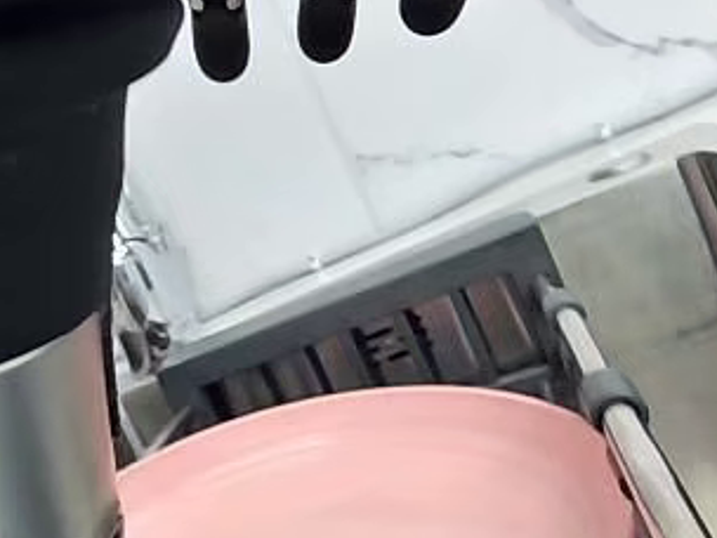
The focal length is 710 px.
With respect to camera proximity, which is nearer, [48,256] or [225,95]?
[48,256]

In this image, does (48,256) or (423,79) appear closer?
(48,256)

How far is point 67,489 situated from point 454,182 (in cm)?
46.4

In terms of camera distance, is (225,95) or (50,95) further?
(225,95)

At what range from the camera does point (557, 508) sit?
8.60 inches

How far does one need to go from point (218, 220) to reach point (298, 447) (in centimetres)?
26.5

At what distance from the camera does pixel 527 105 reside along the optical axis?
0.51 meters

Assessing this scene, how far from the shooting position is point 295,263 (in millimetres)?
534

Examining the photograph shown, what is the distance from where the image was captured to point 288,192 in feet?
1.73

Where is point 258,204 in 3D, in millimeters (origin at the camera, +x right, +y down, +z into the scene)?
(-75, -50, 531)

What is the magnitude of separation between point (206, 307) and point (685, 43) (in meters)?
0.37

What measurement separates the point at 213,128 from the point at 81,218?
488 millimetres

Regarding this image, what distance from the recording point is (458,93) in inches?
20.00

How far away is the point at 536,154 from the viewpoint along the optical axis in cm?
50.7

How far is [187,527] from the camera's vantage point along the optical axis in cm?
27.7

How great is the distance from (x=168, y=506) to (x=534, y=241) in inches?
8.20

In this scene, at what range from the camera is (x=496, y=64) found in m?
0.50

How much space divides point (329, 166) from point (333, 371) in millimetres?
180

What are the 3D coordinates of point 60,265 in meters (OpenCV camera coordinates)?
(-0.025, 0.000, 0.058)

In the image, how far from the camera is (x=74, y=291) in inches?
2.37

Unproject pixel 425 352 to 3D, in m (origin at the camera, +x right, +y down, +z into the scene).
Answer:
(0.033, 0.042, 0.387)
